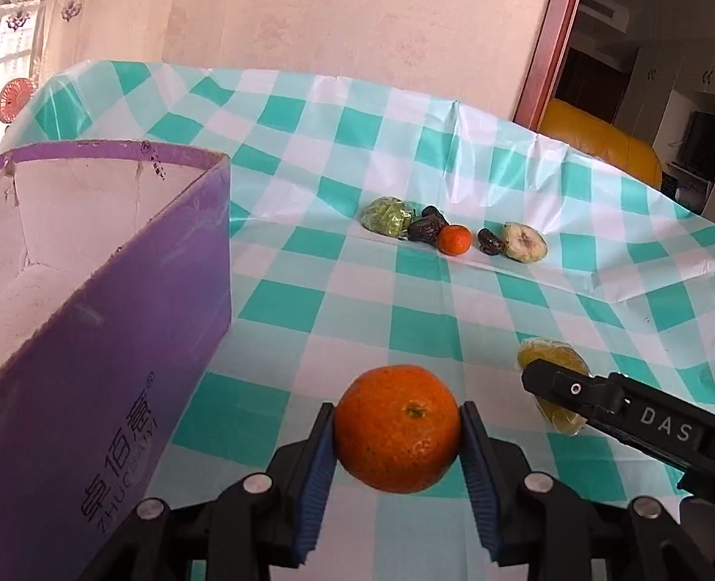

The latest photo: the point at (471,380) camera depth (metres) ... 0.25
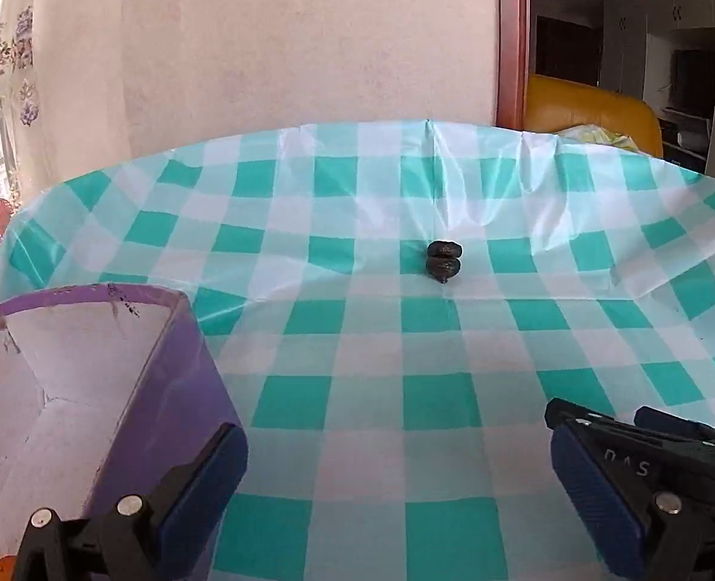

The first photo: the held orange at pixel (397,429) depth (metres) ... 0.10
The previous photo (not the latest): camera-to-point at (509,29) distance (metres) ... 0.66
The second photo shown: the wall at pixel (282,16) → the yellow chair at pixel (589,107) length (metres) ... 1.16
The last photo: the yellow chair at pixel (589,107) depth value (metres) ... 1.13
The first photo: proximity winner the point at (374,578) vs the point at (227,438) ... point at (374,578)
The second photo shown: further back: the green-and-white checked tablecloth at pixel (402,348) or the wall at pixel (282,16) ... wall
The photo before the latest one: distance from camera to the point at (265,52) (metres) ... 0.81
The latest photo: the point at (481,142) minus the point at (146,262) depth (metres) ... 0.09
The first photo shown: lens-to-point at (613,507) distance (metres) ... 0.06
